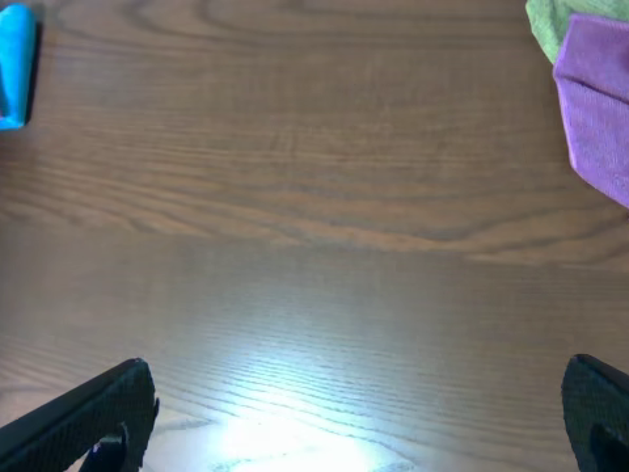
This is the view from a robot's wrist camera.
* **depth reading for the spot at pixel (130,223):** 18.4 in.
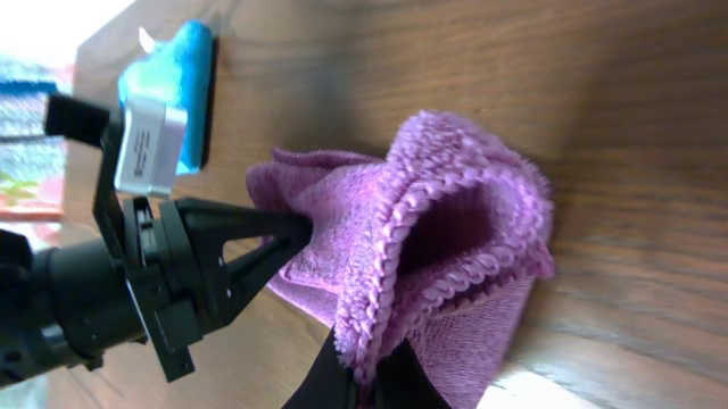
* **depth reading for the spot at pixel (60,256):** 6.9 in.
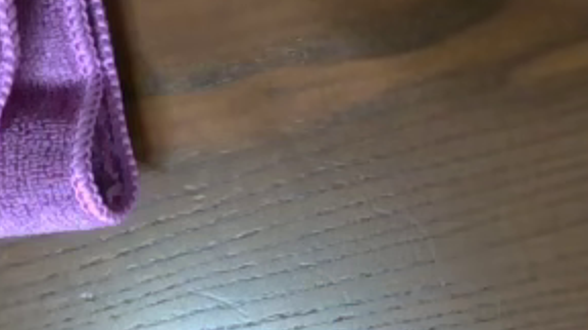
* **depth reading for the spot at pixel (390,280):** 6.6 in.
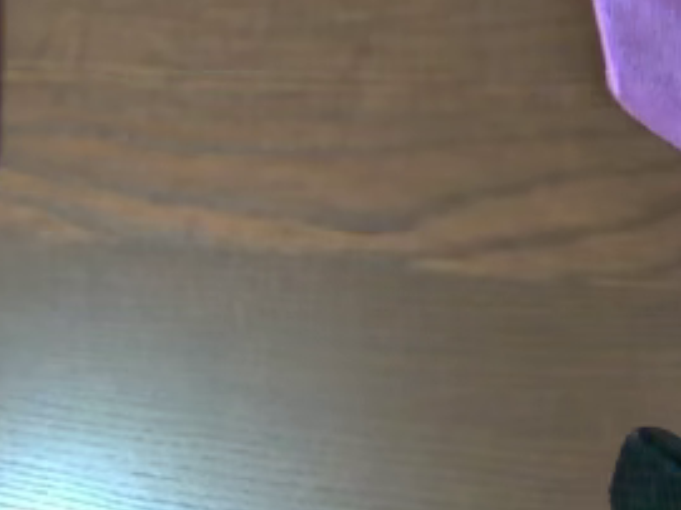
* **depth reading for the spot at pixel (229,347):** 15.1 in.
